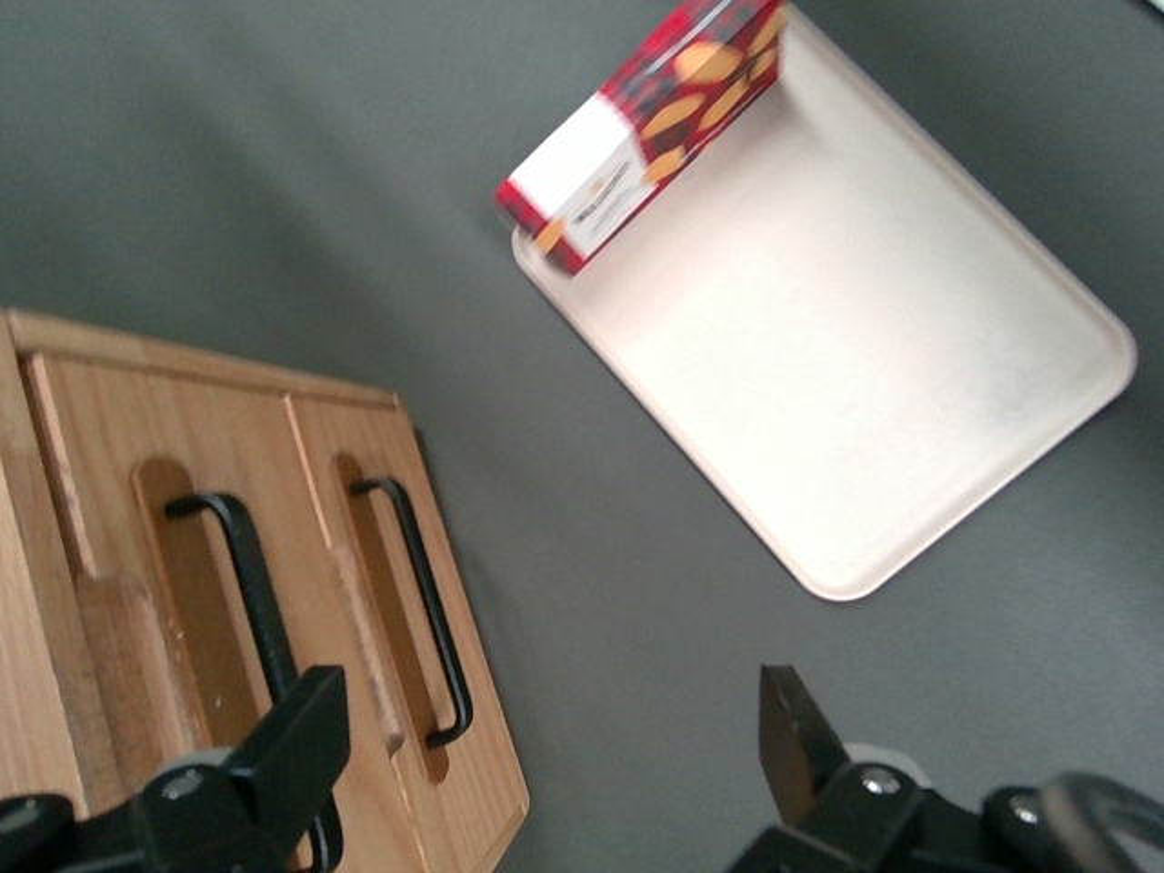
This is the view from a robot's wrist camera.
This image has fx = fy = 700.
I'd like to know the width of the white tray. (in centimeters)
27.5 cm.
